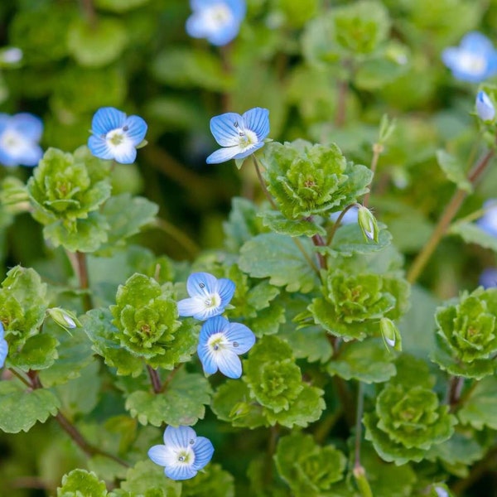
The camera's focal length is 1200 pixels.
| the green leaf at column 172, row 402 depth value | 19.3 centimeters |
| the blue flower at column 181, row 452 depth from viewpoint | 19.1 centimeters |
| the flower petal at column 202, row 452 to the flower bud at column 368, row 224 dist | 4.5 centimeters |
